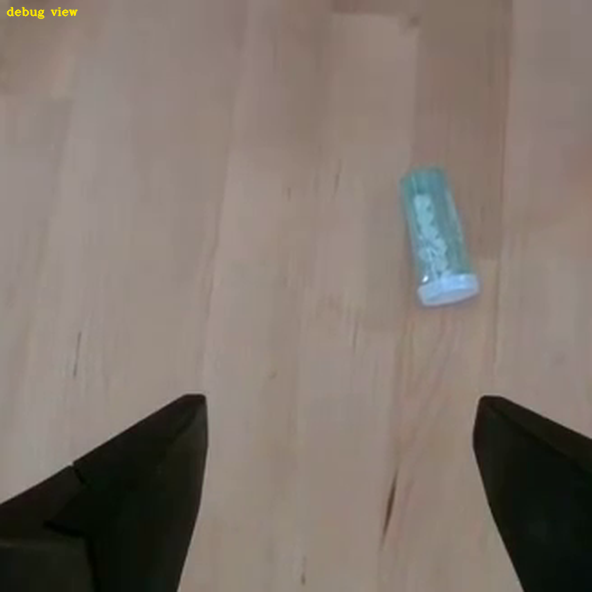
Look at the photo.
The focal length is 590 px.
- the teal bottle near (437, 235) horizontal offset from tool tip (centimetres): right 6
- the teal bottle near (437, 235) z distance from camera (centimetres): 28
